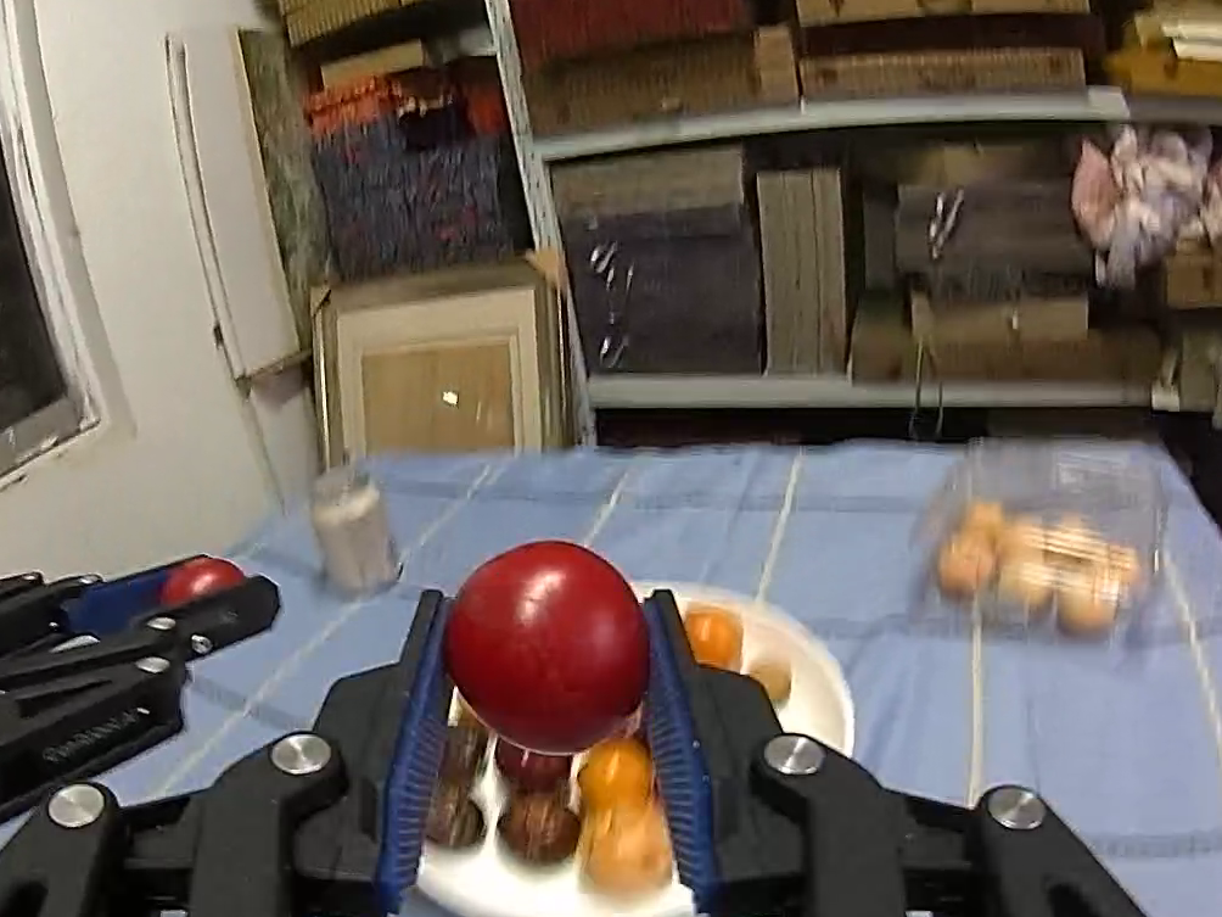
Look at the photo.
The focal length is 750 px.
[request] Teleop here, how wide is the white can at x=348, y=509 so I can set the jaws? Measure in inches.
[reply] Approximately 2.4 inches
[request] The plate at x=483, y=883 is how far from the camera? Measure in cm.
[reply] Approximately 31.5 centimetres
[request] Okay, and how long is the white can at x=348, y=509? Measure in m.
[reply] Approximately 0.105 metres
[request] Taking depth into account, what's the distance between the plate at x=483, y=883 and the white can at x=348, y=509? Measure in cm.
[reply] Approximately 33.9 centimetres
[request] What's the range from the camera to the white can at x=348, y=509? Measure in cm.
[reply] Approximately 58.8 centimetres
